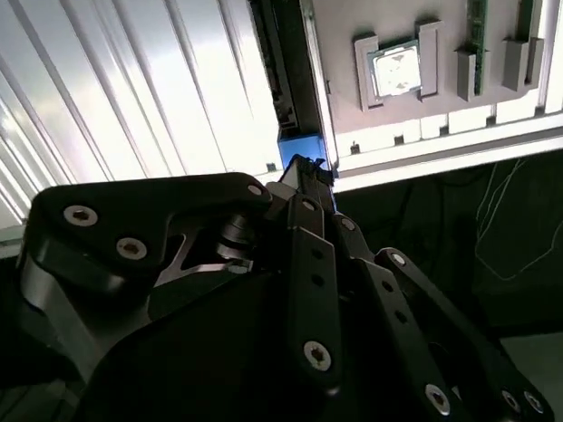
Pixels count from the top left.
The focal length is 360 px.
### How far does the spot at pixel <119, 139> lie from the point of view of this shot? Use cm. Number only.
33.2

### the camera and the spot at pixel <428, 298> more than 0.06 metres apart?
Yep

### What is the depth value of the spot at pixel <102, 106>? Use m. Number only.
0.315

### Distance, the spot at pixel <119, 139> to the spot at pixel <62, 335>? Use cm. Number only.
29.7

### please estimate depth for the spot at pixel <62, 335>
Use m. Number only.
0.070

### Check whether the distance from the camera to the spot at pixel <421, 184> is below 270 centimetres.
Yep

